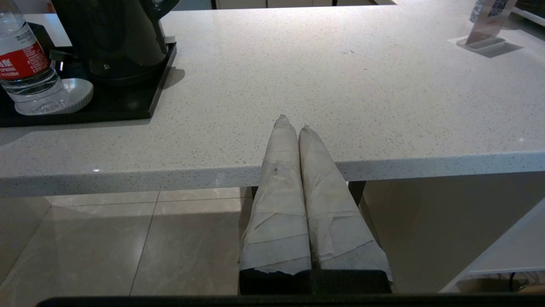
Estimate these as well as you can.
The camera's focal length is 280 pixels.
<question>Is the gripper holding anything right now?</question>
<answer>No, it looks empty.</answer>
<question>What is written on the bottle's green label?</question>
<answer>The label is red, not green.</answer>
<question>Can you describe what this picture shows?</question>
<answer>Two pale, tape-wrapped gripper fingers point toward a white speckled counter that has a black tray with a water bottle and a dark kettle on it, with a tiled floor below.</answer>
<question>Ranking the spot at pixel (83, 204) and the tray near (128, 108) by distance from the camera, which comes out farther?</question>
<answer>I'd go with the spot at pixel (83, 204).</answer>
